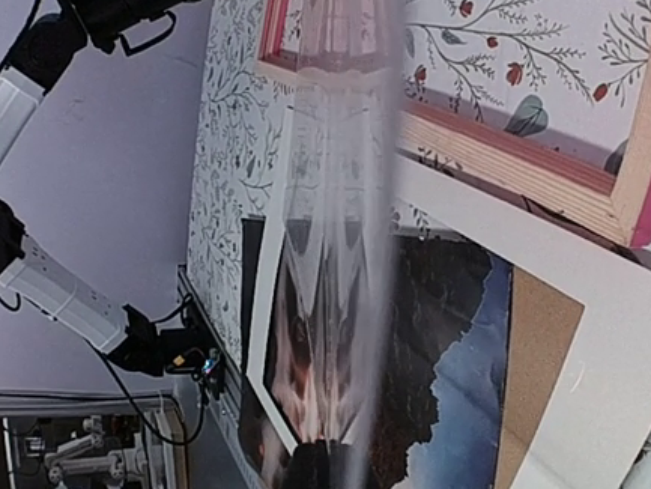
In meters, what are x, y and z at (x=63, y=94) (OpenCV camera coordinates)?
(-0.426, -0.237, 0.732)

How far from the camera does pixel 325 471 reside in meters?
0.085

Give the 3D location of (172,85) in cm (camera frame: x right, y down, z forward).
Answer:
(-25.7, -26.3, 80.1)

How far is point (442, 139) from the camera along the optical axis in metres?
0.256

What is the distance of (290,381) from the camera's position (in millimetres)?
469

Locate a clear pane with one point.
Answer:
(345, 143)

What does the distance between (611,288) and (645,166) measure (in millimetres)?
55

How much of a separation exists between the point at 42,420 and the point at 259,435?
804mm

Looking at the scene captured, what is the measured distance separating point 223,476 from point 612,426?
2.158 feet

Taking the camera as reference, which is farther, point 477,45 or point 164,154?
point 164,154

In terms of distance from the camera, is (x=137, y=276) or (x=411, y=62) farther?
(x=137, y=276)

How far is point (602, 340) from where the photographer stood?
18.8 centimetres

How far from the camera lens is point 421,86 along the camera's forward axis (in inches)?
11.67

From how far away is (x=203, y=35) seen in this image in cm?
79.7

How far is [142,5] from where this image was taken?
45.1cm

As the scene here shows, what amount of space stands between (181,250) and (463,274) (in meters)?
0.739

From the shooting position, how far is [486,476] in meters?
0.244

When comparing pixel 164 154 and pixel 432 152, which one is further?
pixel 164 154
